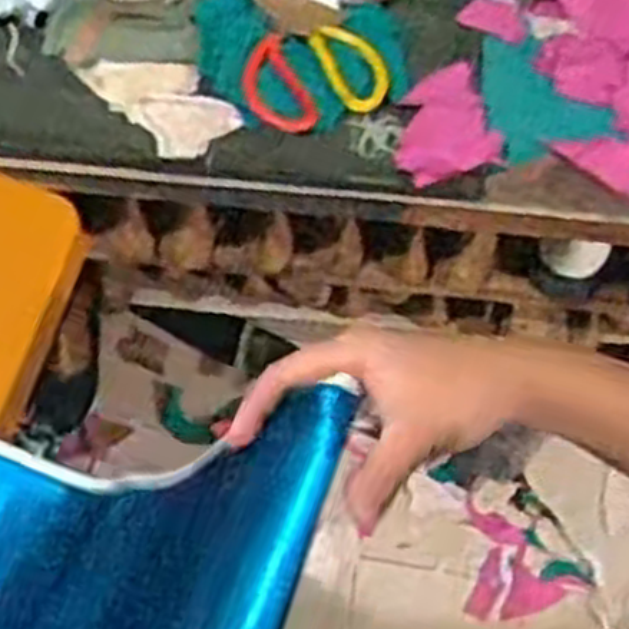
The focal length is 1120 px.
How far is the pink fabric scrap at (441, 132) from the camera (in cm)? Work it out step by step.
Edge pixels: (398, 168), (496, 131)
Actual size ~ 9.0 cm
Apparent size = sqrt((496 - 398)**2 + (168 - 131)**2) = 105 px
Distance from the camera = focal length * actual size / apparent size = 1120 * 9.0 / 105 = 96.0 cm
